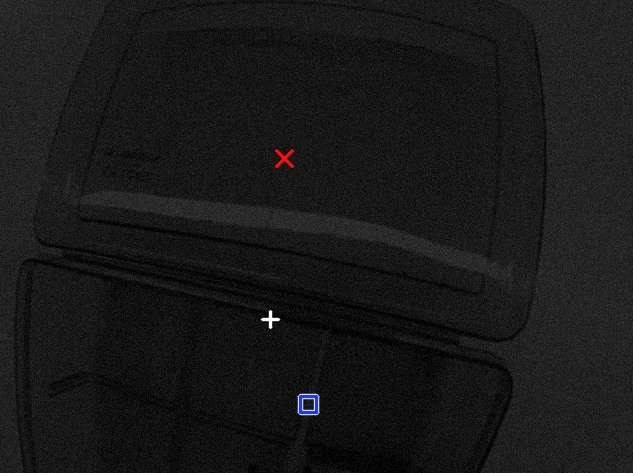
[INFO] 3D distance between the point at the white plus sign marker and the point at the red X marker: 6.0 centimetres
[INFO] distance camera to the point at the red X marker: 11.5 centimetres
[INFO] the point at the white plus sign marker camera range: 13.3 centimetres
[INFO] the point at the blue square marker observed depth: 12.5 centimetres
